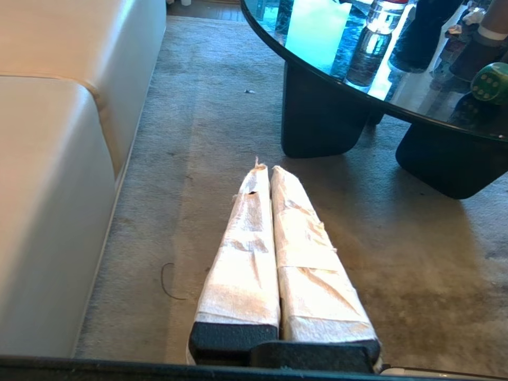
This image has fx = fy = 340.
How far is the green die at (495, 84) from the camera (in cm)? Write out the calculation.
Real span ≈ 6.7 cm
Edge pixels: (487, 103), (506, 63)
Span in pixels = √((506 - 487)² + (103 - 63)²) = 44 px
Distance = focal length · real span / span in pixels = 340 · 6.7 / 44 = 51.8 cm
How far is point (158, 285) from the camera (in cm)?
77.7
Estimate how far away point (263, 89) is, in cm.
130.2
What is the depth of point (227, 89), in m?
1.285
